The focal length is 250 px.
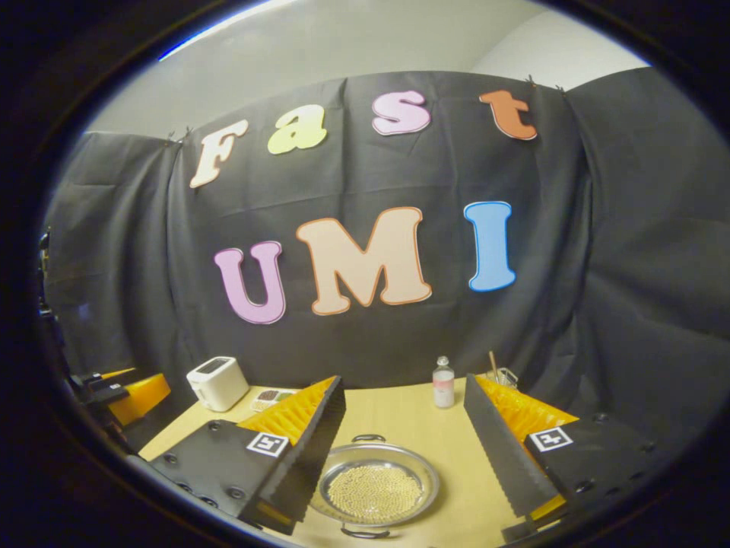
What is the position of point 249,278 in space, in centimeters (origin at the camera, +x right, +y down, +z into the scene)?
(-38.2, 1.6, 74.0)

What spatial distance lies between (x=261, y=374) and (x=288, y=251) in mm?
523

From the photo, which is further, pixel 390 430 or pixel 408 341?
pixel 408 341

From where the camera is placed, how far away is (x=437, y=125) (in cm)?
64.4

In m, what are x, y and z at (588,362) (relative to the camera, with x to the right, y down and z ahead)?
(0.817, 0.382, 0.560)

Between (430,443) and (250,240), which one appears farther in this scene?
(250,240)

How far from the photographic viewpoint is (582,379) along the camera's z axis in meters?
0.56

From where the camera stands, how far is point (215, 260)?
2.427 feet

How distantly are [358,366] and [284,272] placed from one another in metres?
0.42

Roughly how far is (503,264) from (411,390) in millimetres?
563

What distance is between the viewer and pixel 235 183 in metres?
0.70

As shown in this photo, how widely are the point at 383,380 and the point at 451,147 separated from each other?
3.000 feet

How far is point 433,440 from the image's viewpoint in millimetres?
452

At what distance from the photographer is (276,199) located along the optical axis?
2.320 ft

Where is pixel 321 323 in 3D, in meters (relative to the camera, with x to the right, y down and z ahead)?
(-0.141, 0.173, 0.746)

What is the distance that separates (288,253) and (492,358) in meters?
0.73

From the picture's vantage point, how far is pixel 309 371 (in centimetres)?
77.2

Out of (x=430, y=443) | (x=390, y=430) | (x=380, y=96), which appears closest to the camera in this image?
(x=430, y=443)

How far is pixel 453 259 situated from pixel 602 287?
1.877 ft

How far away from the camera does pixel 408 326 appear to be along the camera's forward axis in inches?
28.68

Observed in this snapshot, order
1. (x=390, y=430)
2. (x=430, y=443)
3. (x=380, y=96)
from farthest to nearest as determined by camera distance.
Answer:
(x=380, y=96), (x=390, y=430), (x=430, y=443)

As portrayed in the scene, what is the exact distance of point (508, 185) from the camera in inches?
25.56
